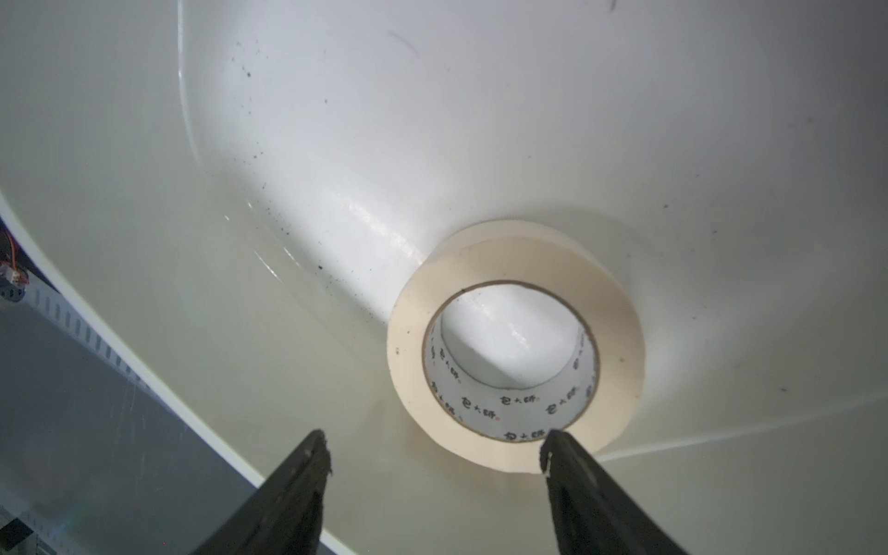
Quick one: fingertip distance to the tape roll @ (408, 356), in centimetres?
6.1
